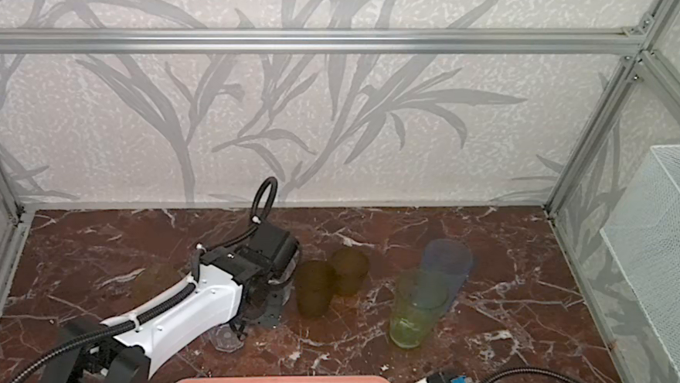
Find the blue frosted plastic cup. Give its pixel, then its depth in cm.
(446, 265), 100.7 cm
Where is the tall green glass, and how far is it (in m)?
(417, 301), 0.940 m
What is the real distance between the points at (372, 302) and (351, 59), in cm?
44.7
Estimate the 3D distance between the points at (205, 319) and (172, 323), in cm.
6.1
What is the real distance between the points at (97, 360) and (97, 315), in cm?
51.5
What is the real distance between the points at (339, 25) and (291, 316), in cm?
52.3
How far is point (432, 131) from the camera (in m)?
1.149
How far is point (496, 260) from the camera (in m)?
1.156
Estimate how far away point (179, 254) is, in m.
1.168
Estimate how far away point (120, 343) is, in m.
0.539
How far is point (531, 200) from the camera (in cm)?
127.9
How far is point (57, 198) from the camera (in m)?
1.266
